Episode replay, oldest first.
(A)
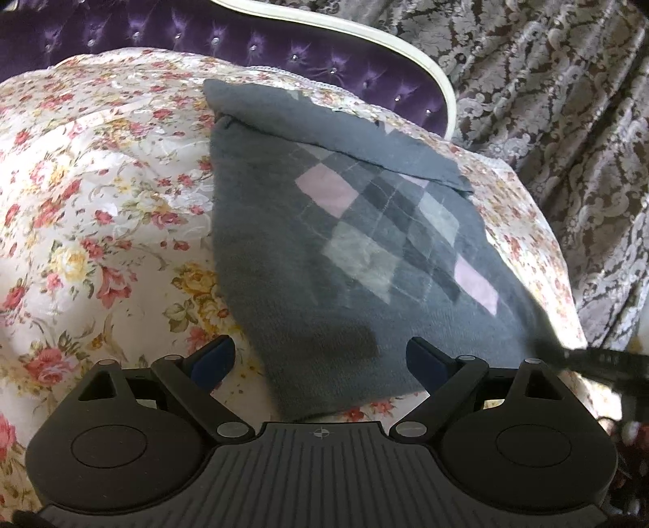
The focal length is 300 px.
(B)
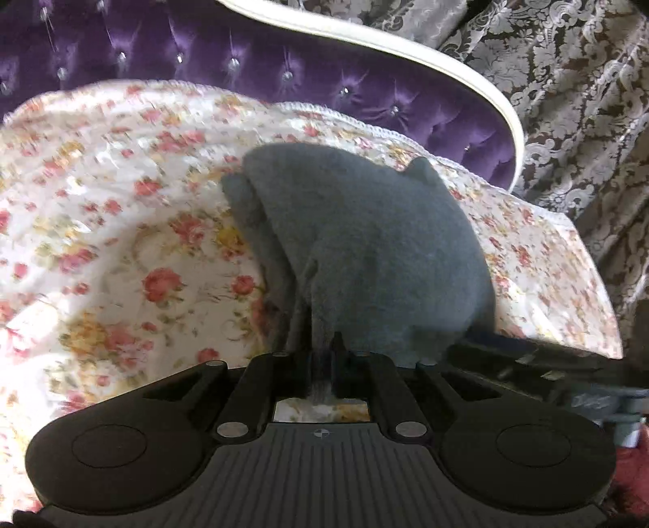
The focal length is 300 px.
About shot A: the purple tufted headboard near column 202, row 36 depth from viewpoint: 0.463 m
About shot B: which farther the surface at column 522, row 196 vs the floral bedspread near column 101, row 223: the surface at column 522, row 196
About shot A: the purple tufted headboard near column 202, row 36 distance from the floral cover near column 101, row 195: 0.542 m
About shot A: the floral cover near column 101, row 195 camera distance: 0.169 m
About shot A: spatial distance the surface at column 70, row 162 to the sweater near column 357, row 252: 0.260 m
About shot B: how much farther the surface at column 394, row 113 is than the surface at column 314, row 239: 0.275 m
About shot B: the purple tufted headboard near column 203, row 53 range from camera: 0.338 m
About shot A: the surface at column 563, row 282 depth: 0.484 m
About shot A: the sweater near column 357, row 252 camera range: 0.220 m
